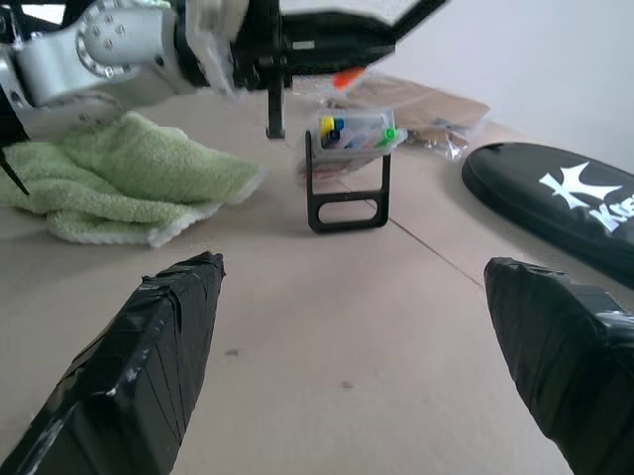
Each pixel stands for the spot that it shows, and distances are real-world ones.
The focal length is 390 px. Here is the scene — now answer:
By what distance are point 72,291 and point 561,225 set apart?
0.401 meters

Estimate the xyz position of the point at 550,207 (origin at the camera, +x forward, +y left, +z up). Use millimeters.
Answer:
(360, -222, 29)

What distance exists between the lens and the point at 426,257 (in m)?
0.330

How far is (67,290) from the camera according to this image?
0.868ft

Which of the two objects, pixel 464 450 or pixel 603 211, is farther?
pixel 603 211

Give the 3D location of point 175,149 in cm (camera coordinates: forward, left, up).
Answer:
(32.8, 11.5, 7.5)

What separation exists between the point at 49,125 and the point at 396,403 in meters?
0.284

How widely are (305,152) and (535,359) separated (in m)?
0.262

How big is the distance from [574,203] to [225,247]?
0.327 metres

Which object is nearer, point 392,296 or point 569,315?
point 569,315

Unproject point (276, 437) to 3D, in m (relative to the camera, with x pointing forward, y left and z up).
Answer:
(0.199, 0.018, -0.103)

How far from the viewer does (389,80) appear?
61.4cm

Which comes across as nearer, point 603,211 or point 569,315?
point 569,315

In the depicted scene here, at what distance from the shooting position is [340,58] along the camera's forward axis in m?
0.247

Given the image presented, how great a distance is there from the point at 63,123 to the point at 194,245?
4.89 inches

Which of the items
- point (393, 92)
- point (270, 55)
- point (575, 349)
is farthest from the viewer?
point (393, 92)

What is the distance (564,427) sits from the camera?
0.227ft

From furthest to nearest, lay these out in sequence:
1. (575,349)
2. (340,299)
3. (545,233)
(545,233) → (340,299) → (575,349)

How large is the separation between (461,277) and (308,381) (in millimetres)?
160

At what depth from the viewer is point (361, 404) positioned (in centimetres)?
21.7

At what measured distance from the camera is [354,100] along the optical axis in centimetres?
57.7

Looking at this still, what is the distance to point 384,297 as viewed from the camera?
0.941 feet

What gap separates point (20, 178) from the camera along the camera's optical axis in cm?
31.6
